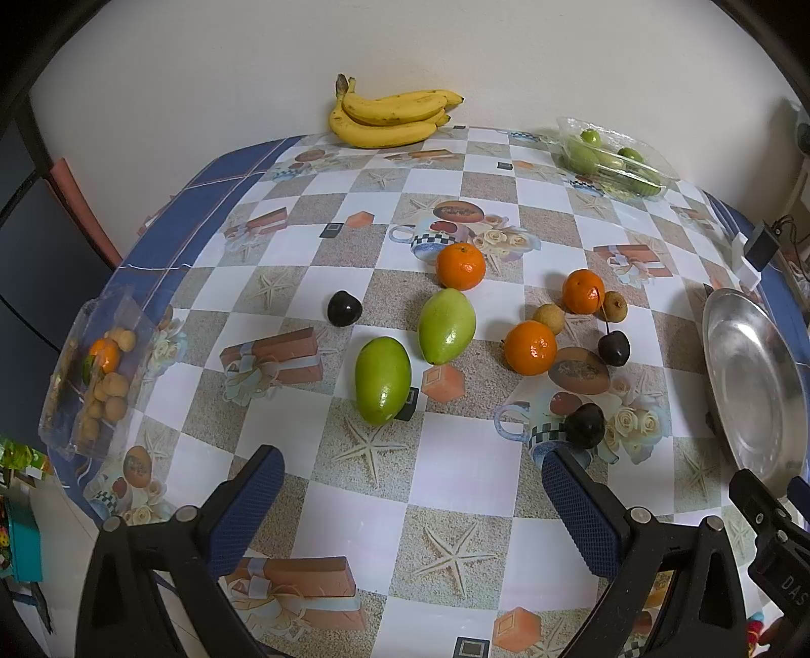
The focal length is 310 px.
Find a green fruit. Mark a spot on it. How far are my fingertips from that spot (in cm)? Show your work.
Where the fingertips would meet: at (409, 437), depth ≈ 13.1 cm
Green fruit: at (448, 316), depth ≈ 19.9 cm
Forward = object depth − fingertip depth = 19.9 − 13.1 = 6.8 cm
Right of the fingertips ≈ 2.5 cm
Down from the fingertips ≈ -6.0 cm
Straight-line distance = √(forward² + right² + down²) = √(6.8² + 2.5² + (-6.0)²) = 9.4 cm
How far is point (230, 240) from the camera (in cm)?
32.3
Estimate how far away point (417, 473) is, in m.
0.19
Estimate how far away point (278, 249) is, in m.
0.30
